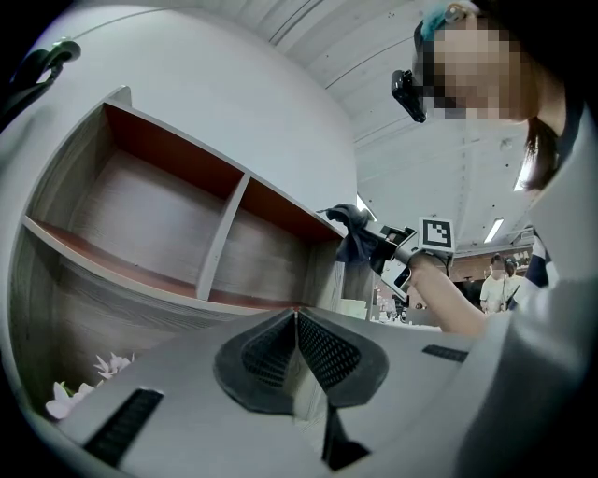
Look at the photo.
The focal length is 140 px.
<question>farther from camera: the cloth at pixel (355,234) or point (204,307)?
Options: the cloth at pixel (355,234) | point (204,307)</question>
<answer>the cloth at pixel (355,234)</answer>
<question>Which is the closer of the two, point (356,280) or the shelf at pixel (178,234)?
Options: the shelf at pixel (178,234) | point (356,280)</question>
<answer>the shelf at pixel (178,234)</answer>
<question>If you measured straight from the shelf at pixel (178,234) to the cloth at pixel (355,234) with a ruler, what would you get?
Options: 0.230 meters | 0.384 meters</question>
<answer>0.384 meters</answer>
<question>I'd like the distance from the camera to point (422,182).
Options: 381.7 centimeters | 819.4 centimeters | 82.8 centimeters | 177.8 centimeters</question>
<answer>177.8 centimeters</answer>
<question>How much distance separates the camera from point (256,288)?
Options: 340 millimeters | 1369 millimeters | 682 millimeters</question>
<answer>340 millimeters</answer>
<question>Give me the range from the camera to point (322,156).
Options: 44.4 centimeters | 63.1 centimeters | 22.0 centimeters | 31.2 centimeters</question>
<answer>63.1 centimeters</answer>
